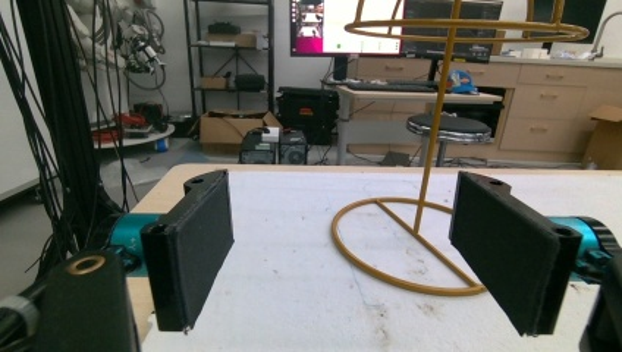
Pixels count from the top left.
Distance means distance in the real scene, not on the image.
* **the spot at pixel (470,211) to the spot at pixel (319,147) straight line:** 2.93 metres
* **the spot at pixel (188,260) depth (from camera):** 0.07 metres
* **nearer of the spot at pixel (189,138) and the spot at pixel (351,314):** the spot at pixel (351,314)
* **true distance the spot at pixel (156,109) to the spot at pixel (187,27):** 0.79 metres
